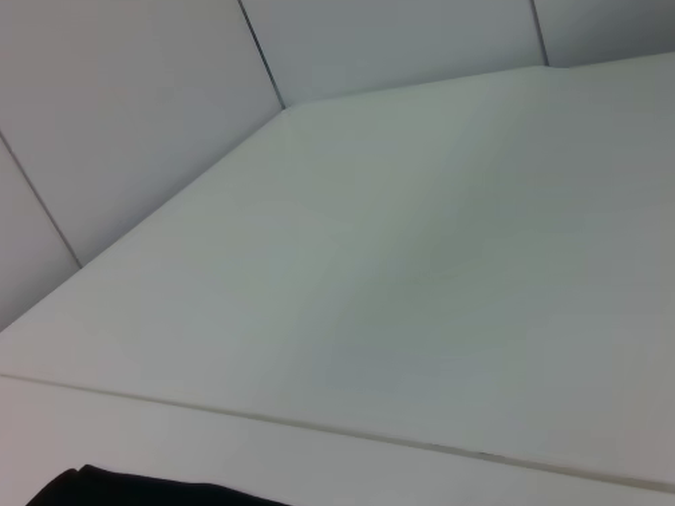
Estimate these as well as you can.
Question: Of point 488,212 and point 334,366, which lies nearer to the camera?
Answer: point 334,366

Question: How far off is point 119,145 from whoever took this picture?
Answer: 98.3 cm

Question: Report the point-to-point distance between point 222,499 and point 119,145.
Answer: 59.1 cm

Question: Which lies at the greater depth: point 222,499 or point 299,15?
Answer: point 299,15

Question: Compute the depth of point 620,43 in camera coordinates.
Answer: 88.1 cm

